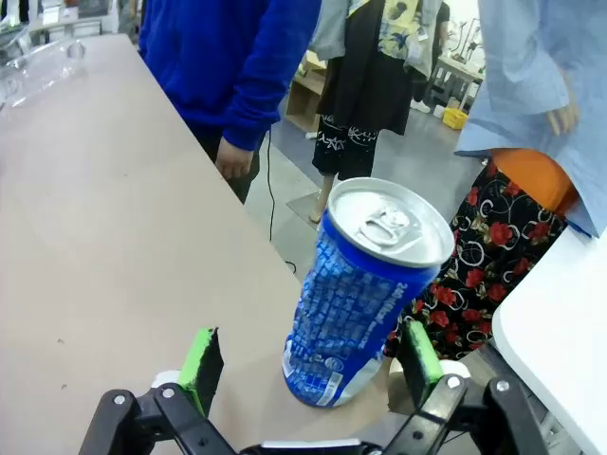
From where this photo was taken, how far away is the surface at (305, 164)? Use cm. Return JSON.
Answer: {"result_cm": 219.2}
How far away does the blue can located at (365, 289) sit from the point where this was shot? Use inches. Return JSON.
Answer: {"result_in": 4.7}
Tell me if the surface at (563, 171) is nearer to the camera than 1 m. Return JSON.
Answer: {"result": true}
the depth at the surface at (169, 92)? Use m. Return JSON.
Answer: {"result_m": 0.671}
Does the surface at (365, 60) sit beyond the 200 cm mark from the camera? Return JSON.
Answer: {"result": false}
